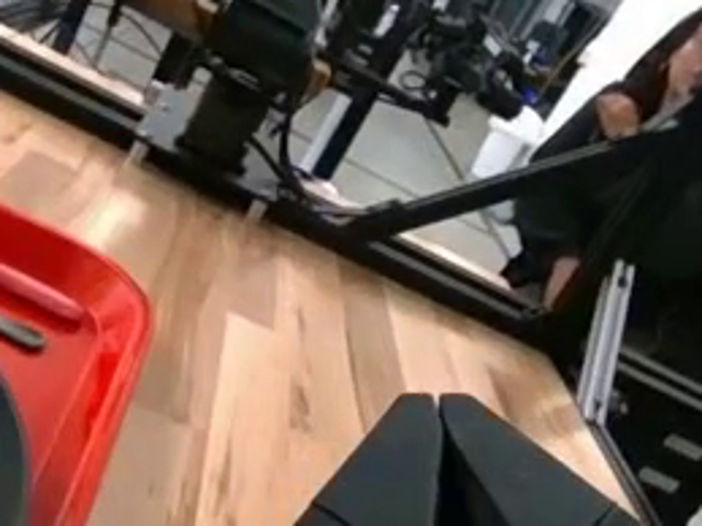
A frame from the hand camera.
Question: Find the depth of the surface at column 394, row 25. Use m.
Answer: Approximately 2.054 m

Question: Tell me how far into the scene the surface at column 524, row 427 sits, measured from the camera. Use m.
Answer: Approximately 0.651 m

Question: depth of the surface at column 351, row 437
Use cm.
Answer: Approximately 50.7 cm

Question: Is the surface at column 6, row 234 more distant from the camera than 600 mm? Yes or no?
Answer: No

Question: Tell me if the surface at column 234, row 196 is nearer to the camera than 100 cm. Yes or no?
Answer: Yes

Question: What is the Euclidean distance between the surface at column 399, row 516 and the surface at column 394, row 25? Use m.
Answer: Approximately 2.066 m

